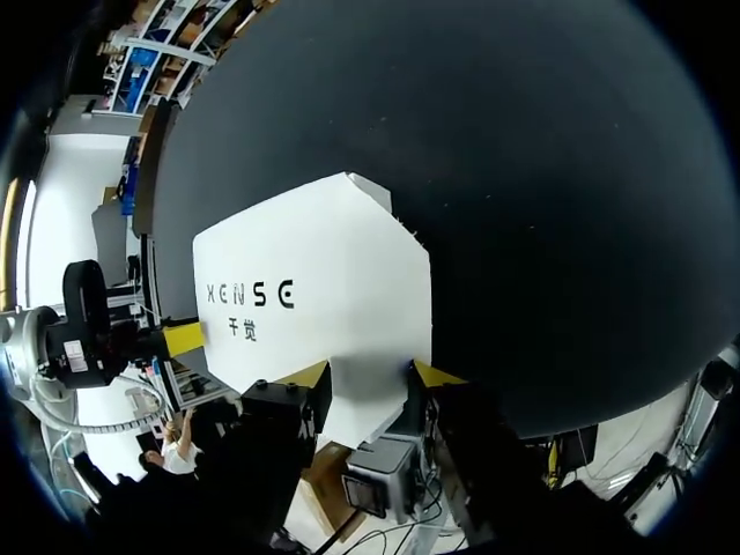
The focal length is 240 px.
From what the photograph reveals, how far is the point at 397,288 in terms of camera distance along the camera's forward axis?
11.2 centimetres

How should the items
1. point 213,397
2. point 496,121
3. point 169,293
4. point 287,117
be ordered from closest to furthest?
point 496,121 < point 287,117 < point 169,293 < point 213,397

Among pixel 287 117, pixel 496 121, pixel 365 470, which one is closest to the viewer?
pixel 496 121

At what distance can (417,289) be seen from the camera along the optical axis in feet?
0.375

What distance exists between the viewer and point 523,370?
0.104 meters

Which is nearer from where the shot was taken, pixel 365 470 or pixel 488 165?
pixel 488 165

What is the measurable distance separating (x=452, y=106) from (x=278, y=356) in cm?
18.2

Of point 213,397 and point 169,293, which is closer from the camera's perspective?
point 169,293

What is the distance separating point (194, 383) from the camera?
1.781m

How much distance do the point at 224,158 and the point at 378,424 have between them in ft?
1.057

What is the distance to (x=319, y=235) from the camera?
11.4cm

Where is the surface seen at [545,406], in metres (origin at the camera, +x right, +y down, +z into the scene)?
(0.095, 0.071, 0.096)

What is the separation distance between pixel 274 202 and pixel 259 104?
18.6 cm

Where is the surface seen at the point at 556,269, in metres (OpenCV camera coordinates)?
(0.090, -0.004, 0.094)

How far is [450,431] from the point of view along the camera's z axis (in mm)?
61

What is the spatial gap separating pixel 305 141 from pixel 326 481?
121.6 centimetres

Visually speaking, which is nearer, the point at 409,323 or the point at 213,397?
the point at 409,323

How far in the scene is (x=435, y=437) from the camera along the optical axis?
0.066 meters

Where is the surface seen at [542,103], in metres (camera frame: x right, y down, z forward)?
(0.096, -0.099, 0.085)

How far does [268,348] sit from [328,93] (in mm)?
198

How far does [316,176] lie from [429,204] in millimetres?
88

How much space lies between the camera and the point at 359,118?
14.3 cm

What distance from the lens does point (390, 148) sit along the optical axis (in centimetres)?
13.4
